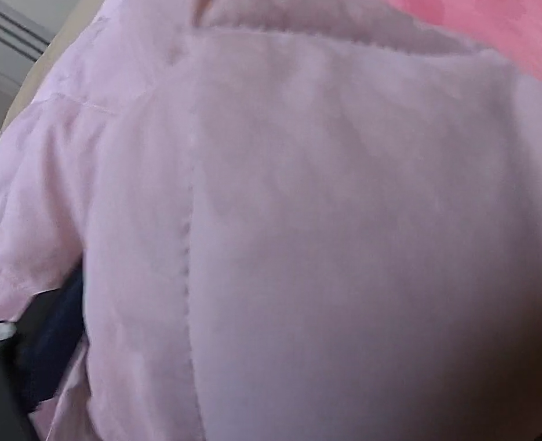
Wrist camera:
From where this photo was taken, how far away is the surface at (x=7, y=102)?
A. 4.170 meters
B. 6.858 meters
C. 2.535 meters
C.
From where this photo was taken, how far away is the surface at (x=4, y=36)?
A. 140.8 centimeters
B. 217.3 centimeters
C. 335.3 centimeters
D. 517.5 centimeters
B.
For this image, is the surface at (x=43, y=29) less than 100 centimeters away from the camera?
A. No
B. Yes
A.
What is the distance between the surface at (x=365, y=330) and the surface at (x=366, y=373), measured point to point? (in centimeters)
0.8 centimeters
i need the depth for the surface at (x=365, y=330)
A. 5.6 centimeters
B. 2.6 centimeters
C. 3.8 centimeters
A.
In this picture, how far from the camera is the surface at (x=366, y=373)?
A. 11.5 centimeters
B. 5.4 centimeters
B.
